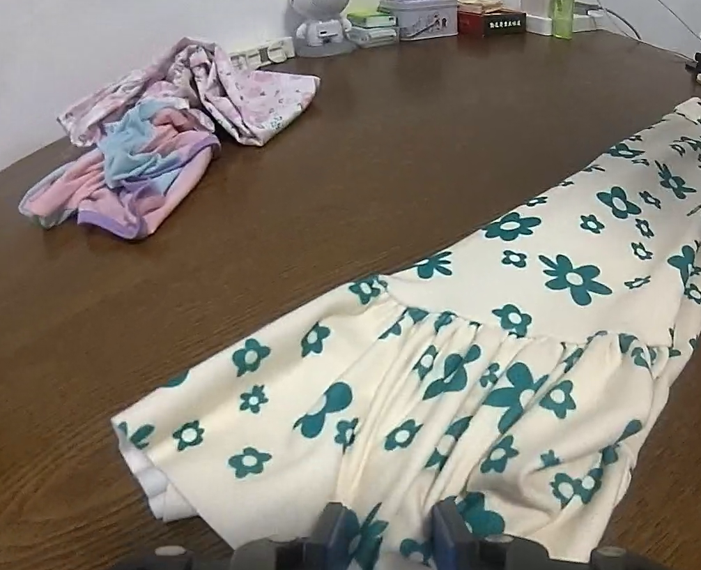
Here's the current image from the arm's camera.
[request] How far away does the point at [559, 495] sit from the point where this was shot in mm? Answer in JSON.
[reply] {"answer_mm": 143}
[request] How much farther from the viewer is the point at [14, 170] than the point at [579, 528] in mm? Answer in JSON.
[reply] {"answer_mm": 414}
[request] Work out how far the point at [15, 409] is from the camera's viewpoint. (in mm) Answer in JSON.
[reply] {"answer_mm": 232}
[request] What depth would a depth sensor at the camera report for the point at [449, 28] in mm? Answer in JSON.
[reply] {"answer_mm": 732}
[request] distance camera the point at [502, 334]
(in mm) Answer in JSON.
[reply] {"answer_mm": 197}
